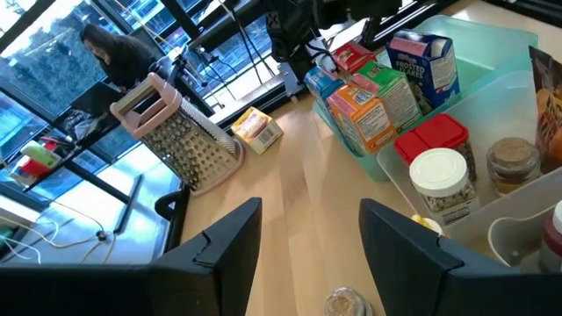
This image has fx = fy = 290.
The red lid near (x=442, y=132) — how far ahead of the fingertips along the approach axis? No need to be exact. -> 19 cm
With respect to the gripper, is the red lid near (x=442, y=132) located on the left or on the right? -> Right
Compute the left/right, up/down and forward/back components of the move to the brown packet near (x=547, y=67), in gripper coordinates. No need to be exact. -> 21 cm right, 5 cm up, 15 cm forward
